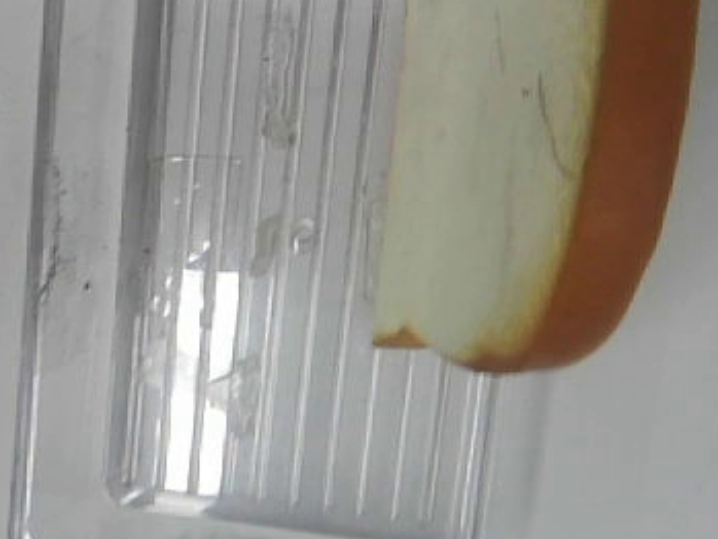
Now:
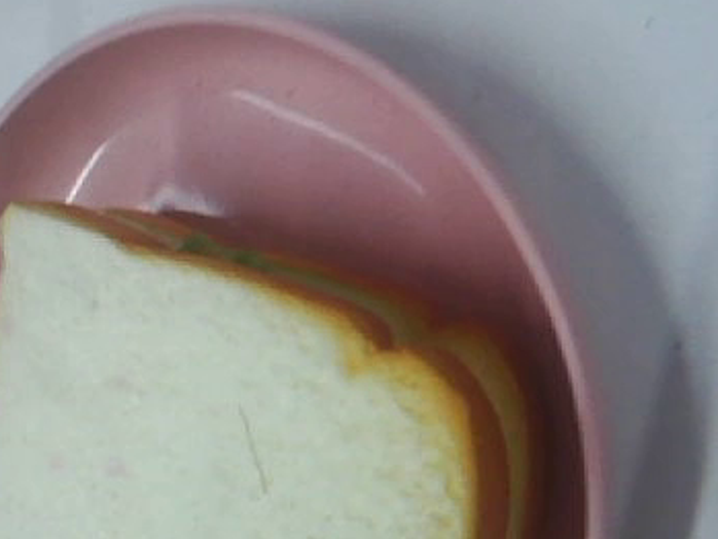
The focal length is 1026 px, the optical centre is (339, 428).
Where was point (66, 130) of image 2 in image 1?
out of view
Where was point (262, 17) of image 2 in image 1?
out of view
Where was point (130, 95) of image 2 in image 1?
out of view
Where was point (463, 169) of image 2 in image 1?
out of view
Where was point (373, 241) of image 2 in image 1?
out of view
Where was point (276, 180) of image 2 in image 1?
out of view
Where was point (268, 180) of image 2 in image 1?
out of view
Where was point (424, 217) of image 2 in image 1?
out of view
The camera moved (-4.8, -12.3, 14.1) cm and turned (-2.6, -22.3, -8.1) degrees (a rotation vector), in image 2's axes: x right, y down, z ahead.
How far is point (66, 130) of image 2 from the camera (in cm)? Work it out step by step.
Same point in image 1: out of view, so can't triangulate
Estimated depth ~ 26.6 cm
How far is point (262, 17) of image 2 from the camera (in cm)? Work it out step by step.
Same point in image 1: out of view, so can't triangulate
Estimated depth ~ 21.9 cm
